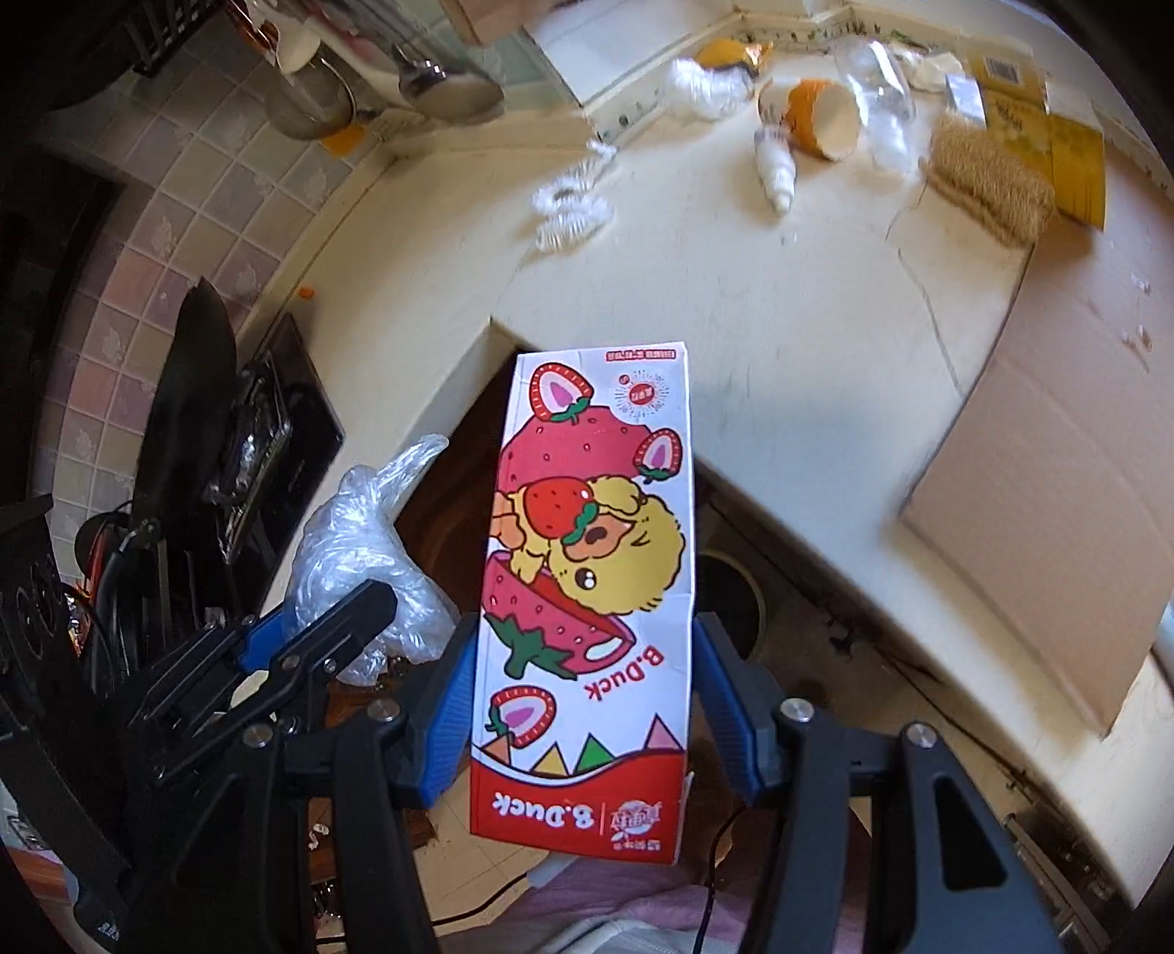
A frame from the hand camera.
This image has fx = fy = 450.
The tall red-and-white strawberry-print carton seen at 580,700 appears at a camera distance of 10 cm.
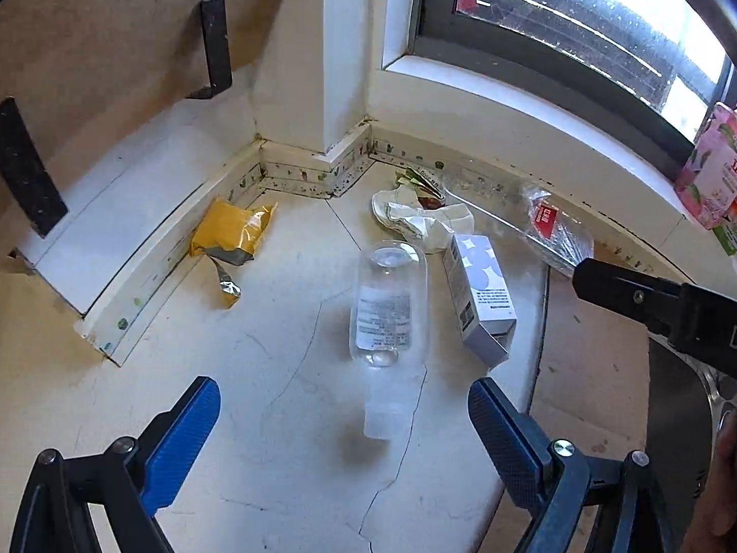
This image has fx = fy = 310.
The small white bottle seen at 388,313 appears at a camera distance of 25 cm.
